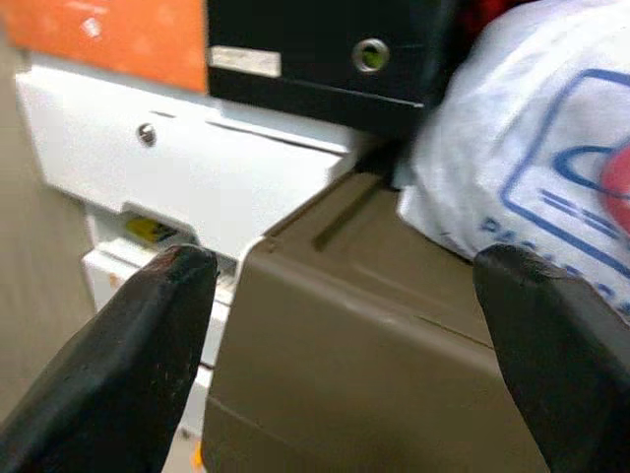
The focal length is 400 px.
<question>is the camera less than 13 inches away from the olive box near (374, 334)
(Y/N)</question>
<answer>Y</answer>
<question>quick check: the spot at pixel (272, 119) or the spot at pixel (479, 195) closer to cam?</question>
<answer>The spot at pixel (479, 195)</answer>
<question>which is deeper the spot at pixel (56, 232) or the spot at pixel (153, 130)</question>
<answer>The spot at pixel (56, 232)</answer>
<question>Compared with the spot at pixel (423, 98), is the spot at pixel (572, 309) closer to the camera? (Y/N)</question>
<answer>Y</answer>
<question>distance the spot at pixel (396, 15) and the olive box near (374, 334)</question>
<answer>8.7 inches</answer>
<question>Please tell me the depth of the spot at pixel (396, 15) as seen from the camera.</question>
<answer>11.2 inches</answer>
